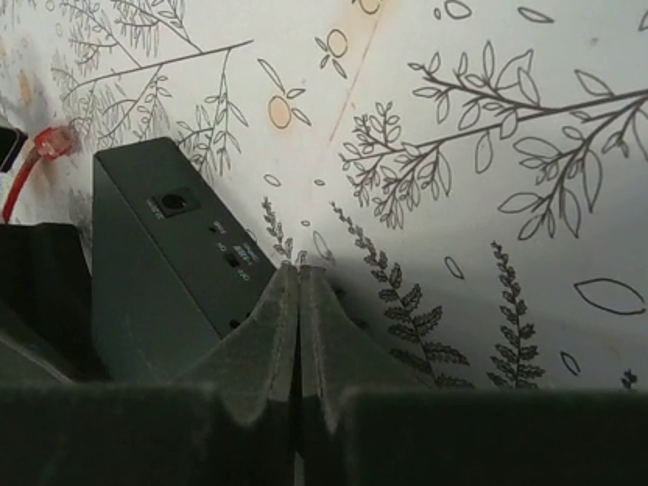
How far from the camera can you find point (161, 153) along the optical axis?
0.186 metres

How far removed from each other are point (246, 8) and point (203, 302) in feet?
0.237

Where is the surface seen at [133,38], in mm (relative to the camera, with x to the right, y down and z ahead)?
(-63, -67, 195)

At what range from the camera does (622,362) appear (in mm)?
95

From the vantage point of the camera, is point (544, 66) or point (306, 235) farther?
point (306, 235)

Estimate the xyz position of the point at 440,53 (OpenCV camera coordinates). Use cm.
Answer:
(2.0, -3.2, 10.3)

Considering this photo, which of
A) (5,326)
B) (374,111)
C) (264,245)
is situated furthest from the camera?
(5,326)

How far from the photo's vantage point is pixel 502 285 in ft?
0.356

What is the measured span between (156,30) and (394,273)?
0.108 metres

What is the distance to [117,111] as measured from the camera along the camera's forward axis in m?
0.222

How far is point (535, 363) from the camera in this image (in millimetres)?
108

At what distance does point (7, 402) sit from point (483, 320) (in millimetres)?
94

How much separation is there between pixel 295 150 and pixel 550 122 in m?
0.066

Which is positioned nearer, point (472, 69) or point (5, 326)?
point (472, 69)

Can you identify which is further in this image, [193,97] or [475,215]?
[193,97]

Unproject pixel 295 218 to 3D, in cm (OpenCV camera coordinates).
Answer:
(-0.7, -0.6, 15.2)

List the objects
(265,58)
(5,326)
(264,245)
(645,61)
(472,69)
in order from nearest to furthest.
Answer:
(645,61), (472,69), (265,58), (264,245), (5,326)

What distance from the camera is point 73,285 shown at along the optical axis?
0.937 ft

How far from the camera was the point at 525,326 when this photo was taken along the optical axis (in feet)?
0.352

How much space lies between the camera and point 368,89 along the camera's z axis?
0.390 ft

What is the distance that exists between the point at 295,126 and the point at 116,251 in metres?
0.079

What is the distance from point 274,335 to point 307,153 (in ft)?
0.177

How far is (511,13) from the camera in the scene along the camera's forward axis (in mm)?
91
